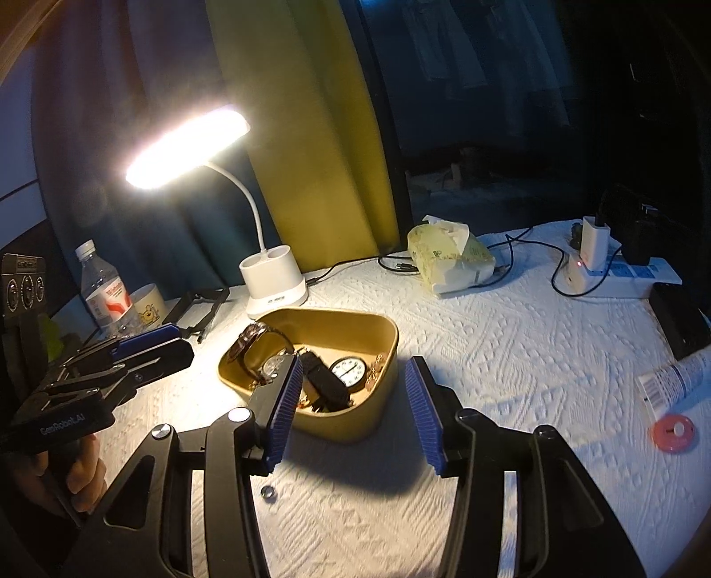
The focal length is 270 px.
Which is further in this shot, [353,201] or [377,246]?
[377,246]

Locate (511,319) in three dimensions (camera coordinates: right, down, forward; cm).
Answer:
(17.2, 2.8, 26.4)

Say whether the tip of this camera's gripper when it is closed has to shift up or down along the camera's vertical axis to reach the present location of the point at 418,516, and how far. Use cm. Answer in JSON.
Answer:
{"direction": "down", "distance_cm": 10.9}

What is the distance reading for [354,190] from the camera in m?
0.403

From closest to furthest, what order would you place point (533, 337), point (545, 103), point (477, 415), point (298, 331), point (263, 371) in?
point (477, 415) → point (533, 337) → point (263, 371) → point (298, 331) → point (545, 103)

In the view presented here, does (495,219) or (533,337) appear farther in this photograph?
(495,219)

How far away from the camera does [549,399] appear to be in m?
0.169

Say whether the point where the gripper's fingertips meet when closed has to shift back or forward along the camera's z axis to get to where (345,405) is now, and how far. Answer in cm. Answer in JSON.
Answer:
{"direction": "forward", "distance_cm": 4.0}

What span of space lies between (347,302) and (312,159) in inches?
8.66

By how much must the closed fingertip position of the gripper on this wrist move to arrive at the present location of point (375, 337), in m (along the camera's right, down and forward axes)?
(0.019, 0.005, 0.129)

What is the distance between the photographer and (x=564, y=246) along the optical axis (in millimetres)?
345

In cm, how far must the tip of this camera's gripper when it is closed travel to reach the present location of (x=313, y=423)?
7.8

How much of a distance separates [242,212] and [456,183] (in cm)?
39.2

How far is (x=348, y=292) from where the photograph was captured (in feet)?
1.335

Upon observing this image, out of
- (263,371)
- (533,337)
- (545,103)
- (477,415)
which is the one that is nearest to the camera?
(477,415)

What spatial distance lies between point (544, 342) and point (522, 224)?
332 mm

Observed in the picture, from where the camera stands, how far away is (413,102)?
0.366 meters

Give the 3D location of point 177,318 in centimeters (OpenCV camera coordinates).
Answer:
(-34.3, 4.7, 45.1)

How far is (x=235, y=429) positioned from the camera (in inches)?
2.67

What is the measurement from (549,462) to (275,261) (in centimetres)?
41.3

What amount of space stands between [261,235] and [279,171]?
10.8cm

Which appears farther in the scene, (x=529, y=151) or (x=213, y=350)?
(x=529, y=151)

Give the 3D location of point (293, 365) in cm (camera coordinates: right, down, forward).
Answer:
(-2.5, 2.9, 10.8)

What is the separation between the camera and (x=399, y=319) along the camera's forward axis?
0.320m

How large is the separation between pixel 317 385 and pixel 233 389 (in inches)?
3.52

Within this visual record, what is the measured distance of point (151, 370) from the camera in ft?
0.382

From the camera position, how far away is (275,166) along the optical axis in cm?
38.8
